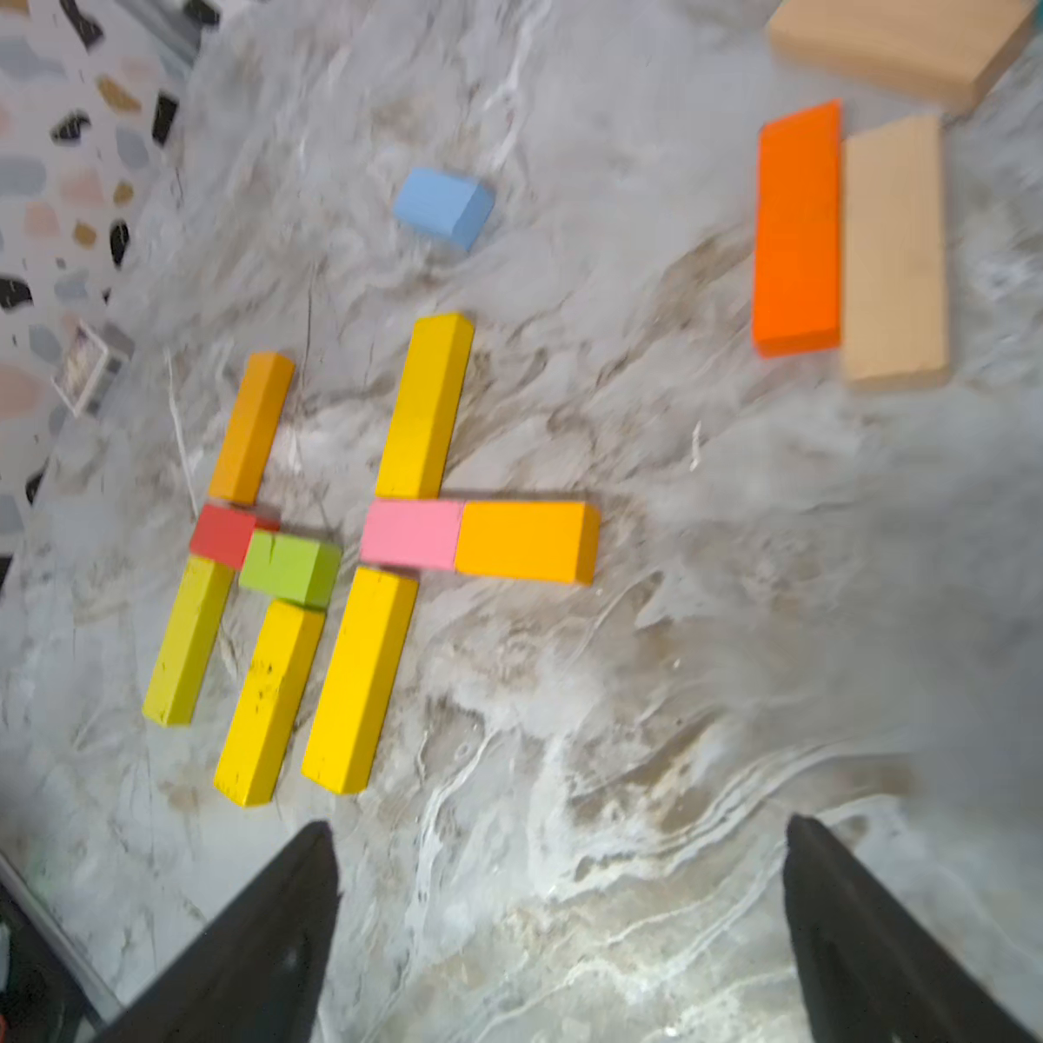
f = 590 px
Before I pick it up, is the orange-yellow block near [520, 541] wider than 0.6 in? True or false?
True.
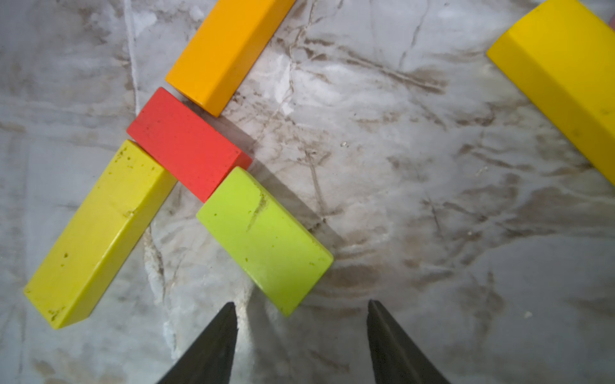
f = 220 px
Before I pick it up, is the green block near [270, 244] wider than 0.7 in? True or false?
True.
